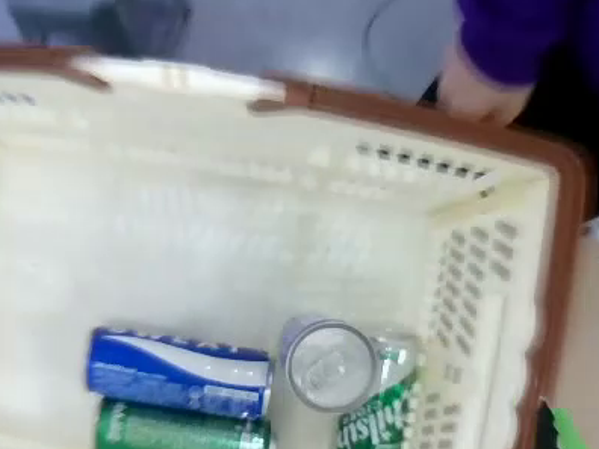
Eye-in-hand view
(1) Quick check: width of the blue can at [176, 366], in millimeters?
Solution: 49 mm
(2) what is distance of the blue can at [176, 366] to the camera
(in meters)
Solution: 0.359 m
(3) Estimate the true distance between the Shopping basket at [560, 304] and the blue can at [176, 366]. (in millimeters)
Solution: 251 mm
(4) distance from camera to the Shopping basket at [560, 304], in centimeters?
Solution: 24.0 cm
